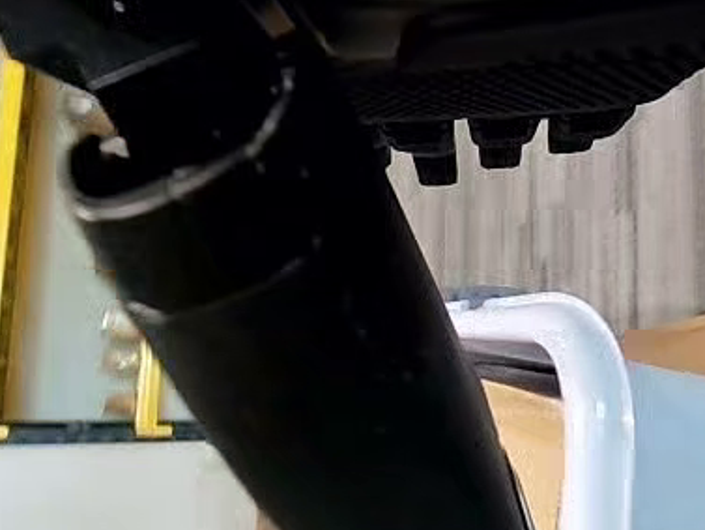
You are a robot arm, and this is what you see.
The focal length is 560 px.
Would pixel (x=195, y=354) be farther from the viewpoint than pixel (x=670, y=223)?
no

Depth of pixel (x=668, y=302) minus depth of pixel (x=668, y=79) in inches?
about 24.6 inches

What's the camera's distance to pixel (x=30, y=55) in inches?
about 2.3 inches

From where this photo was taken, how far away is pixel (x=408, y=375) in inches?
about 2.7 inches

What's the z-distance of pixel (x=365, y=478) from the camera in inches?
about 2.7 inches

